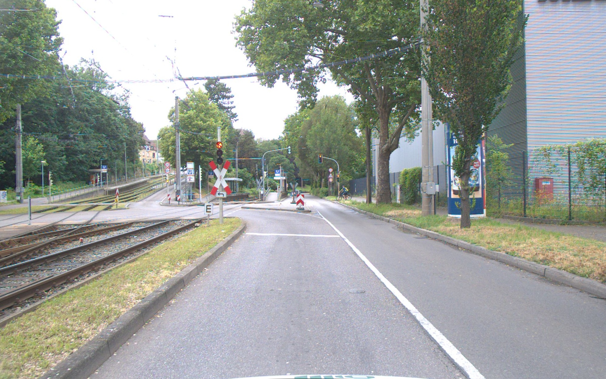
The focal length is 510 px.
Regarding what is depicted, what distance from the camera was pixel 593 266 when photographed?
8.58 meters

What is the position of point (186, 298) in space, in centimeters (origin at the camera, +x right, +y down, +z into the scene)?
(-161, 141, 674)

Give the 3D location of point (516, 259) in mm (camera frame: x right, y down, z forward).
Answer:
(4320, 1449, 10580)

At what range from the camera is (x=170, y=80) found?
22.6 meters

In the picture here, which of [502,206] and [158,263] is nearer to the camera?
[158,263]

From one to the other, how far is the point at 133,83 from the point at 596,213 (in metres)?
19.1

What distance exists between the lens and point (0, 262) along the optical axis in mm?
10819

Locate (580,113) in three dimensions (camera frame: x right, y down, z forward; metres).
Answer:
(14.17, -3.63, 26.52)

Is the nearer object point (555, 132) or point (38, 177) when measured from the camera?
point (555, 132)

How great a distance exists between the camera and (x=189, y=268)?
8.47 metres

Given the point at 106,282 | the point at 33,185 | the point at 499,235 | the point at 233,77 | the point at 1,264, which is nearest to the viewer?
the point at 106,282

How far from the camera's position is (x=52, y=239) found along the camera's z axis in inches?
711

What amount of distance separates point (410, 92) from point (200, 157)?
4689 centimetres

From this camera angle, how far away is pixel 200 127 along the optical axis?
69555 mm

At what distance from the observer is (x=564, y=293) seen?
766cm

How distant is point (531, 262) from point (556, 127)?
63.0 ft

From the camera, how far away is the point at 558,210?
1874 cm

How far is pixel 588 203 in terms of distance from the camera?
17.7 m

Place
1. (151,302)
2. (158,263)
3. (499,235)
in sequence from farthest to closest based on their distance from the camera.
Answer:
(499,235), (158,263), (151,302)

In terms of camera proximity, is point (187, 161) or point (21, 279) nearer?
point (21, 279)

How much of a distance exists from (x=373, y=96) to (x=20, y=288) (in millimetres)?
27421

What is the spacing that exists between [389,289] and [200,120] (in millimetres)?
65318

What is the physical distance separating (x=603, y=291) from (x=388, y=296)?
10.5 feet
